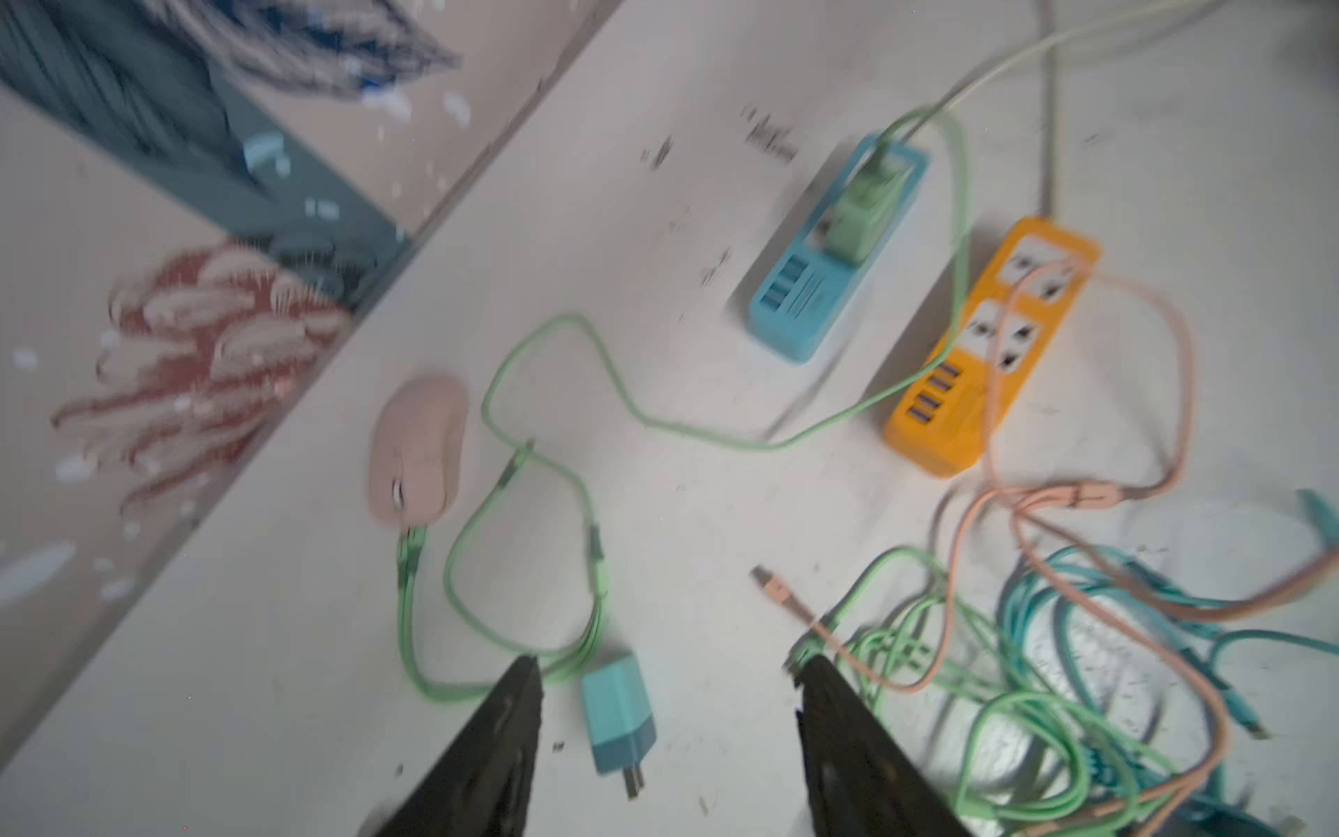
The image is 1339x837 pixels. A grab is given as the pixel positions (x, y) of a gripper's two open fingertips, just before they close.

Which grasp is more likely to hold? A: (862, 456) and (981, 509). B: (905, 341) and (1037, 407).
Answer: B

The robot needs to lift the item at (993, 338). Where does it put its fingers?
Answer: [[926, 324], [1037, 384]]

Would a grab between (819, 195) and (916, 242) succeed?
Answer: Yes

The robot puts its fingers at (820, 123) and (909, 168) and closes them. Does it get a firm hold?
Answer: No

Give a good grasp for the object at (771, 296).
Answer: [[811, 204], [910, 254]]

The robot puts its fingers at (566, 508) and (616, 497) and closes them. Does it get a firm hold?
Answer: No

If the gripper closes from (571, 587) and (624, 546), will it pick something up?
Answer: Yes

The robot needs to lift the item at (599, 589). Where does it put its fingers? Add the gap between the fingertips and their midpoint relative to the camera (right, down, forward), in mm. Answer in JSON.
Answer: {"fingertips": [[561, 599], [639, 545]], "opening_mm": 61, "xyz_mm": [-43, 99, 306]}

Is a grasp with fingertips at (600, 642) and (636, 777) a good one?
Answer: Yes

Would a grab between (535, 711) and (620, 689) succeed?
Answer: No

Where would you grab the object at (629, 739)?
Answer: [[572, 678], [682, 730]]

